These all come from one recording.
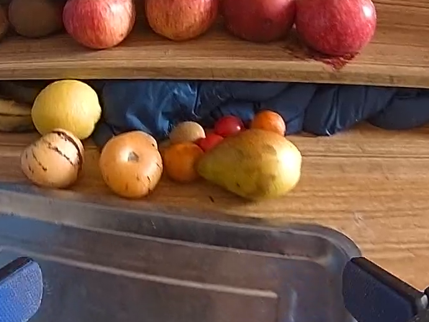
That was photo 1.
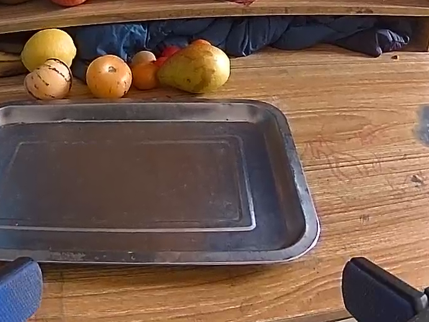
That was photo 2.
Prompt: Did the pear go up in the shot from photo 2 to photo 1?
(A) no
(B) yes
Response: (A) no

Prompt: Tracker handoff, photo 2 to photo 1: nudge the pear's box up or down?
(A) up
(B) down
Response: (B) down

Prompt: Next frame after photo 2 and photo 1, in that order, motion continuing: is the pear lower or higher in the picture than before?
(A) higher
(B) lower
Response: (B) lower

